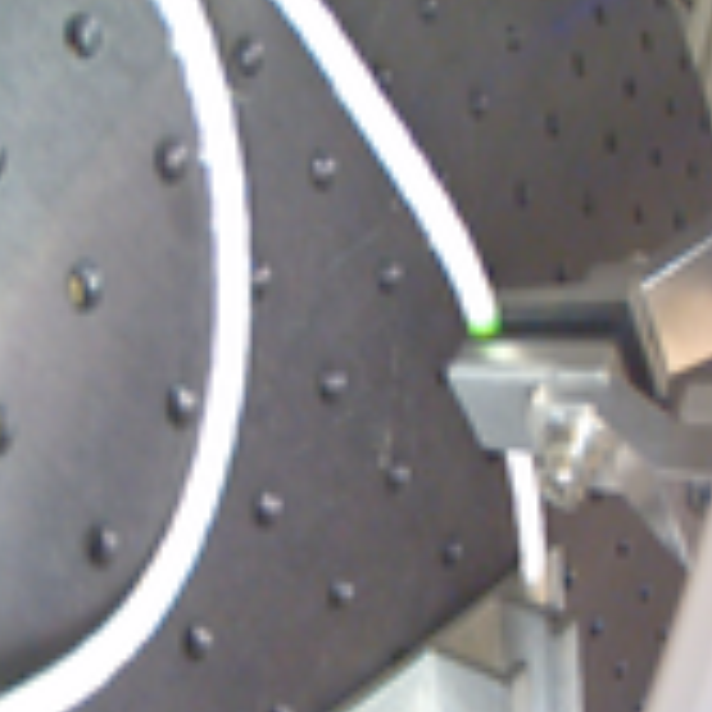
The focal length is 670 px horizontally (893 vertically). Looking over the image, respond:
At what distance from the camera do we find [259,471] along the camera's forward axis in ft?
0.420

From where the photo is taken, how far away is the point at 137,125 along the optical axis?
4.43 inches

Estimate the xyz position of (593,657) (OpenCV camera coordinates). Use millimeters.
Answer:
(78, 73, 203)

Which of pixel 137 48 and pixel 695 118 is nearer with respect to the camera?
pixel 137 48

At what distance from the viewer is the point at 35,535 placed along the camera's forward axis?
100 millimetres

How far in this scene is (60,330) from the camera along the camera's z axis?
104 mm

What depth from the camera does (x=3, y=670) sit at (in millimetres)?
96

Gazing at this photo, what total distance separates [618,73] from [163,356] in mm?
175

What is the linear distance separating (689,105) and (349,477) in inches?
7.87

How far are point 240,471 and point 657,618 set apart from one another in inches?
7.25

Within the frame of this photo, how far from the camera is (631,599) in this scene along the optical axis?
8.65 inches

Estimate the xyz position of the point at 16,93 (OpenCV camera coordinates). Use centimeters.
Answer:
(-5.5, -3.2, 9.8)

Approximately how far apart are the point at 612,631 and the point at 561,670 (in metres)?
0.073

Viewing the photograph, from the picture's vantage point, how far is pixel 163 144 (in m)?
0.117

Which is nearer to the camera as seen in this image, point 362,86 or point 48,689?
point 48,689

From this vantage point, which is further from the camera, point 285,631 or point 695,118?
point 695,118

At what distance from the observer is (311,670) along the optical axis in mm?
135
